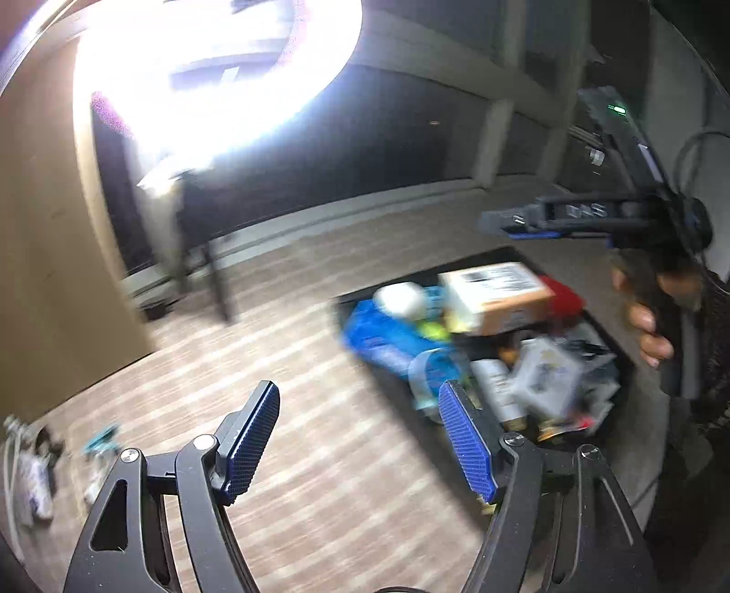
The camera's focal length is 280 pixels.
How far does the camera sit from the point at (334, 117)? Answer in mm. Estimated at 431 mm.
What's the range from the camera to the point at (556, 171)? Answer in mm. 1086 mm.
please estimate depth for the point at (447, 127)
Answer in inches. 24.1 in.
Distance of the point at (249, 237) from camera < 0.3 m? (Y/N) N
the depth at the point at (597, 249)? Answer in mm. It's 595 mm away.
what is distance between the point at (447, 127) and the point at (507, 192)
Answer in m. Just about 0.301 m.
